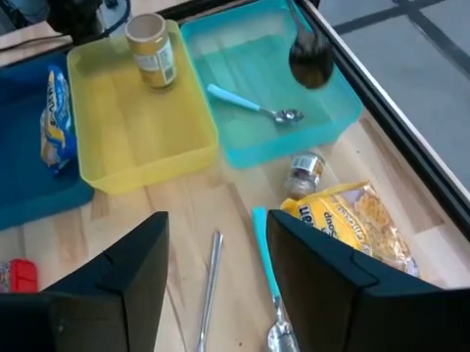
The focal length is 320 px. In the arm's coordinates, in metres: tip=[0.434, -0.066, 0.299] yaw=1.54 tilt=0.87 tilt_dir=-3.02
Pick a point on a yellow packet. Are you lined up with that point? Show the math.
Yellow packet: at (351, 228)
Going straight down, the gripper lands at: (249, 309)
Error right in the image ~ 0.124 m
Error up in the image ~ 0.081 m
Image right, in the arm's axes = (cos(yaw), sin(yaw)) = (cos(1.54), sin(1.54)) = (0.031, 1.000)
Image up, in the arm's axes = (-sin(yaw), cos(yaw)) = (-1.000, 0.031)
Move = error right * image right + error up * image up = 0.124 * (0.031, 1.000) + 0.081 * (-1.000, 0.031) = (-0.077, 0.127) m
Goal = tip + move = (0.434, -0.066) + (-0.077, 0.127) = (0.357, 0.061) m
Distance to move = sqrt((-0.077)**2 + 0.127**2) = 0.149 m
Lined up (within 0.02 m)? 0.149 >= 0.02, so no
